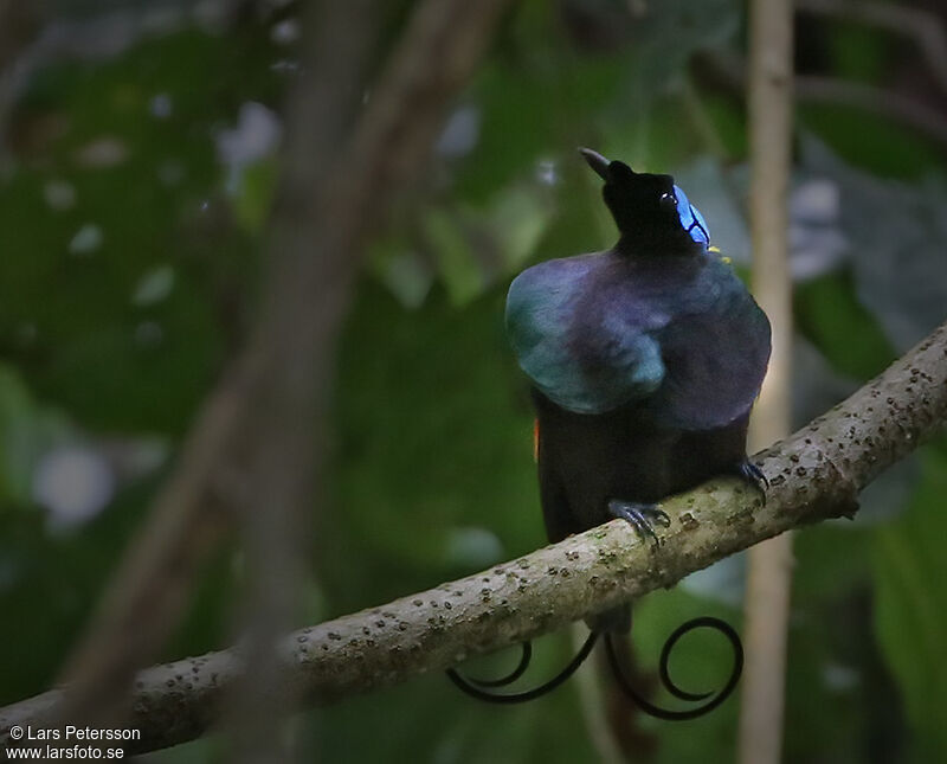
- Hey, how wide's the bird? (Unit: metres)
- 0.069 m
